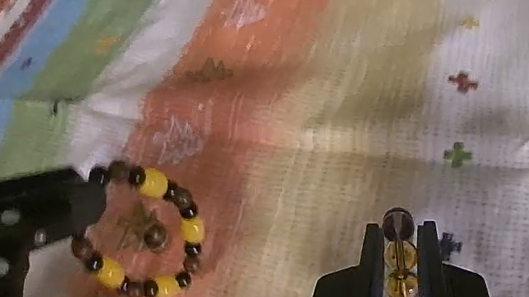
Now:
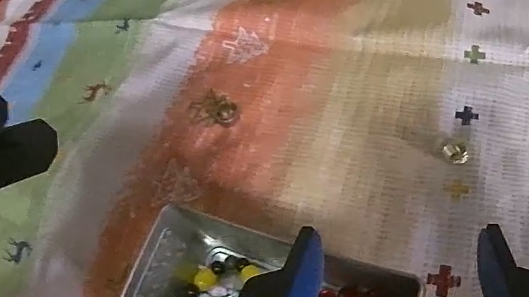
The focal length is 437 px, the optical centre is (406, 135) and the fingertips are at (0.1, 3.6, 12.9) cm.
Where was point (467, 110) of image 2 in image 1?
[446, 239]
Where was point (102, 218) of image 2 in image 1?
out of view
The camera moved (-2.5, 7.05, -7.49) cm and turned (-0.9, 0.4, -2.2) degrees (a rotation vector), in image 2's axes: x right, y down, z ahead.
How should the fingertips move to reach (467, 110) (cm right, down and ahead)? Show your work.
In image 1: (446, 239)
Lens distortion: small
Without the rotation = (446, 239) rotated by (0.9, -0.4, 2.2) degrees = (439, 233)
Shift in y = 233 - 110 = 123 px
Pixels from centre = 233 - 135 = 98 px
Depth = (focal length · move down - pixels from centre · move ahead) / shift = (437 · 7.05 - 98 · (-7.49)) / 123 = (3080.85 - (-734.02)) / 123 = 3814.87 / 123 = 31.0 cm
Right of the camera = (x - centre x) · depth / focal length = (467 - 406) · 31.0 / 437 = 4.3 cm
Down from the camera = (y - centre y) · depth / focal length = (110 - 135) · 31.0 / 437 = -1.8 cm
From the fingertips = (right, down, depth) - fingertips = (4.3, -1.8, 31.0) - (0.1, 3.6, 12.9) = (4.2, -5.4, 18.1) cm
Would the fingertips close on that exact spot? no
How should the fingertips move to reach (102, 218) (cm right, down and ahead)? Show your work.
In image 1: out of view, so can't triangulate
Depth by eye ≈ 25.2 cm
Right of the camera ≈ -21.7 cm
Down from the camera ≈ 5.9 cm
From the fingertips = (right, down, depth) - fingertips = (-21.7, 5.9, 25.2) - (0.1, 3.6, 12.9) = (-21.8, 2.3, 12.3) cm
Would the fingertips close on that exact spot? no
